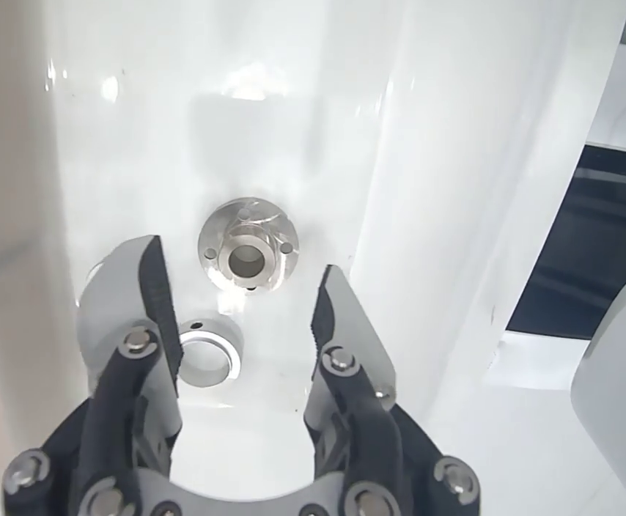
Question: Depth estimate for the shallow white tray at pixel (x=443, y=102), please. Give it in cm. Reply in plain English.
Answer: The shallow white tray at pixel (x=443, y=102) appears at a camera distance of 19 cm.

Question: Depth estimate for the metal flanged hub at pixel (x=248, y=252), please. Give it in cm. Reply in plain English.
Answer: The metal flanged hub at pixel (x=248, y=252) appears at a camera distance of 18 cm.

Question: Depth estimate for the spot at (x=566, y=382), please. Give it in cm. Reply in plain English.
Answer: The spot at (x=566, y=382) appears at a camera distance of 74 cm.

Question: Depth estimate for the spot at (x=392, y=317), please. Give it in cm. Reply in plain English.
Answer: The spot at (x=392, y=317) appears at a camera distance of 23 cm.

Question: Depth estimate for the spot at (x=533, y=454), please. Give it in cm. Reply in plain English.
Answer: The spot at (x=533, y=454) appears at a camera distance of 130 cm.

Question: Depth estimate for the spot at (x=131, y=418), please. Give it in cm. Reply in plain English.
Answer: The spot at (x=131, y=418) appears at a camera distance of 7 cm.

